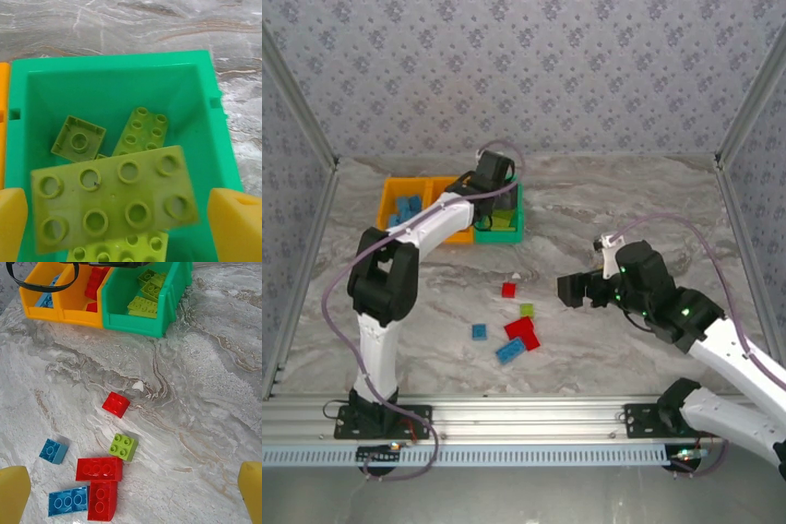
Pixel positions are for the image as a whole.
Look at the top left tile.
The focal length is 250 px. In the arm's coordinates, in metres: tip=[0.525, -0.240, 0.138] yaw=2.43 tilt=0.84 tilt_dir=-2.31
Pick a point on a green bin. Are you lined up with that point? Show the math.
Green bin: at (110, 64)
Where the gripper would land if it went straight down: (113, 207)
Error right in the picture ~ -0.003 m
Error up in the picture ~ 0.077 m
Picture right, in the arm's axes = (cos(yaw), sin(yaw)) = (cos(2.43), sin(2.43)) = (-0.757, 0.653)
Picture up, in the arm's axes = (-sin(yaw), cos(yaw)) = (-0.653, -0.757)
Move = error right * picture right + error up * picture up = -0.003 * (-0.757, 0.653) + 0.077 * (-0.653, -0.757) = (-0.048, -0.060) m
Target = tip + move = (0.525, -0.240) + (-0.048, -0.060) = (0.477, -0.300) m
Distance to move = sqrt((-0.048)**2 + (-0.060)**2) = 0.077 m
Lined up (within 0.02 m)? 0.077 >= 0.02, so no
